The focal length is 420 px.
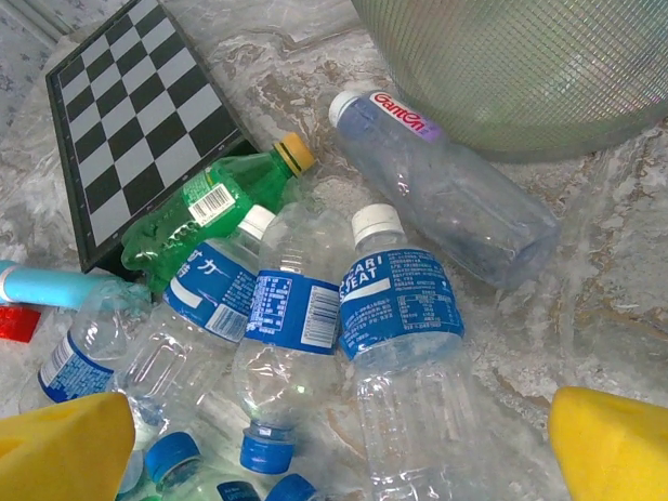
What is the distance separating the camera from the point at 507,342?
23.8 centimetres

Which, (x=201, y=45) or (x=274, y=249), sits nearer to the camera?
(x=274, y=249)

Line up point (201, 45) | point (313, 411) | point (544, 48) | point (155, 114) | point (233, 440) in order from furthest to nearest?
point (201, 45)
point (155, 114)
point (233, 440)
point (313, 411)
point (544, 48)

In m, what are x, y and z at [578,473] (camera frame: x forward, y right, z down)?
(0.084, 0.049, 0.045)

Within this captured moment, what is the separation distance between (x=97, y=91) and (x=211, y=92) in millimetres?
184

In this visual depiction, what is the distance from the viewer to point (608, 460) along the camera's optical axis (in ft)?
0.244

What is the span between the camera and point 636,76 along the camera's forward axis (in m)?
0.196

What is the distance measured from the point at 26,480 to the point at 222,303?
0.203m

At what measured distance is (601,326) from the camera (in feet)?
0.729

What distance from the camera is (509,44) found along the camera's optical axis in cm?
18.3

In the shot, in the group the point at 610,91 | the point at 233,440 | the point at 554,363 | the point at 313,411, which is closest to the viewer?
the point at 610,91

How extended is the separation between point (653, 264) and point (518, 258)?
7.5 centimetres

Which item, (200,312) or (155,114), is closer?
(200,312)

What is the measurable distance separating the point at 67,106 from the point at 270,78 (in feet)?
0.840

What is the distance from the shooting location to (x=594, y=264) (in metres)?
0.235

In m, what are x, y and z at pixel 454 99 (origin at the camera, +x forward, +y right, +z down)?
(0.241, 0.069, -0.087)

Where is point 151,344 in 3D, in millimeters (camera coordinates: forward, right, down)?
(265, -115, 59)

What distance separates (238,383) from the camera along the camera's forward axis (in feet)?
0.791

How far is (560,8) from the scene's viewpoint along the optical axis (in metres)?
0.160

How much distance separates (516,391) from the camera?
226 mm

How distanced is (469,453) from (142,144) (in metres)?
0.369

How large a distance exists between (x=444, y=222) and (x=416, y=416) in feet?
0.353

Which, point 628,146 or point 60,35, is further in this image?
point 60,35
